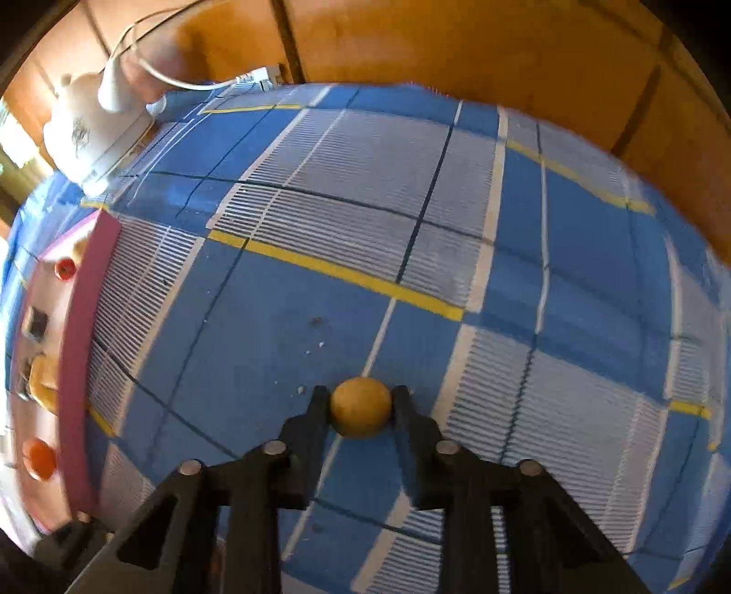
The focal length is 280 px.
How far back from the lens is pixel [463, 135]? 17.2cm
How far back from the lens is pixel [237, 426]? 12.3cm
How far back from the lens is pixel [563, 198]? 15.0cm
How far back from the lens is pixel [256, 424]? 12.3cm
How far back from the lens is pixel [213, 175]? 18.2cm
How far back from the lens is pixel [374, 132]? 18.0cm
